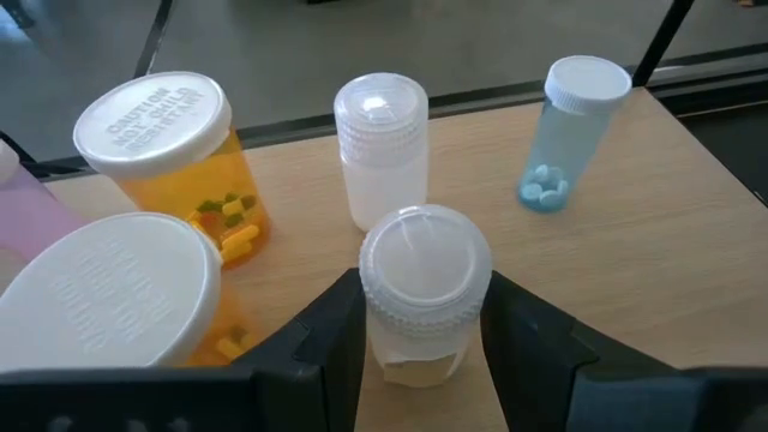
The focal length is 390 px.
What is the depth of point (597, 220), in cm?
17.0
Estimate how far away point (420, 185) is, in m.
0.153
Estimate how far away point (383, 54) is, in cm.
187.0
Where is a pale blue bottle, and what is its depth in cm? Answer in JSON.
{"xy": [570, 133], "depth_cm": 13.9}
